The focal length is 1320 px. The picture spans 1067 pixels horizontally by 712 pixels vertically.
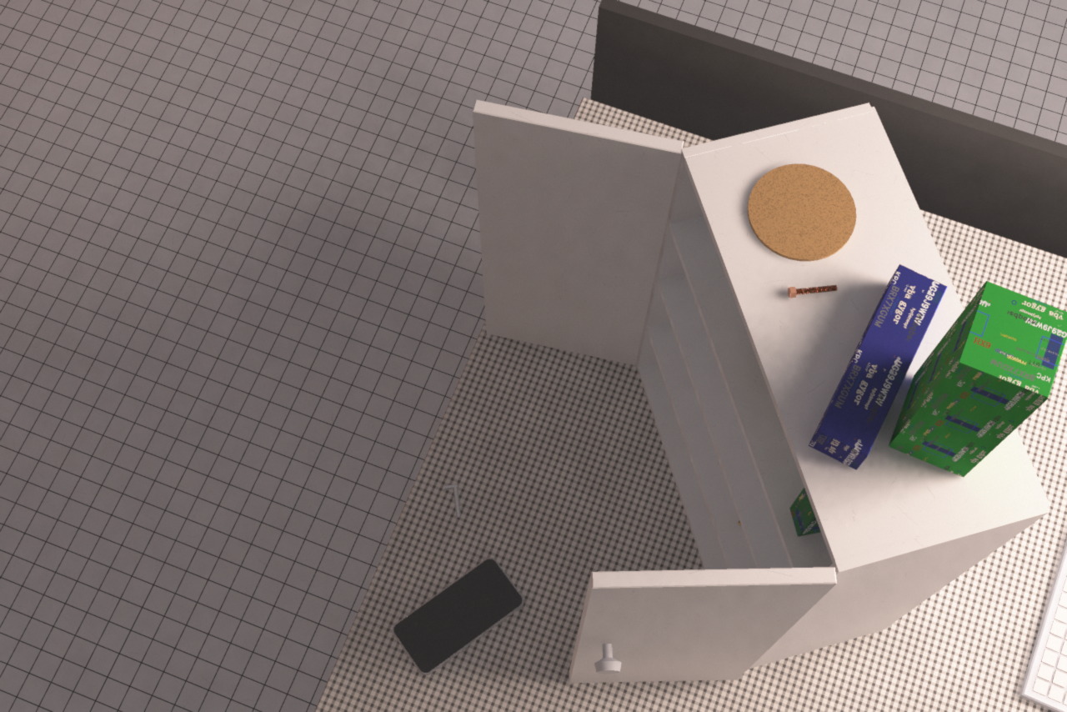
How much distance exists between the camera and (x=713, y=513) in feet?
5.04

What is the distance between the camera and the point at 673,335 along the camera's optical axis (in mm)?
1620

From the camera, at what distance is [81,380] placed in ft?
7.91

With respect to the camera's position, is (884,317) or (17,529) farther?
(17,529)

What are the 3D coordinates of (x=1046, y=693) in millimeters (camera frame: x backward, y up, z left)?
(-1588, -406, -618)

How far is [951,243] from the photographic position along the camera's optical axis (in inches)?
72.15

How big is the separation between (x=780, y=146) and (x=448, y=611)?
72.1 centimetres

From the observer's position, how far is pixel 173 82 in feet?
8.70

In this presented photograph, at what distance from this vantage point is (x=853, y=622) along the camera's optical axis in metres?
1.47

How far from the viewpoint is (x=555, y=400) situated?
5.711 ft

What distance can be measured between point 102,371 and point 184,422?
18.8 cm

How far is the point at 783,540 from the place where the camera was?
1249 mm

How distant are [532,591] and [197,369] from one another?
40.36 inches

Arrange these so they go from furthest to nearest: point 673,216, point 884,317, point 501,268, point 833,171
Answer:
point 501,268 > point 673,216 > point 833,171 > point 884,317

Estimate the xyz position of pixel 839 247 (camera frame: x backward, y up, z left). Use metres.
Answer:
(-1.209, 0.100, -0.281)

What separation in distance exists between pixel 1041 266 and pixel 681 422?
0.61 m

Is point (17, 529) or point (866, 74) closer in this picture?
point (17, 529)
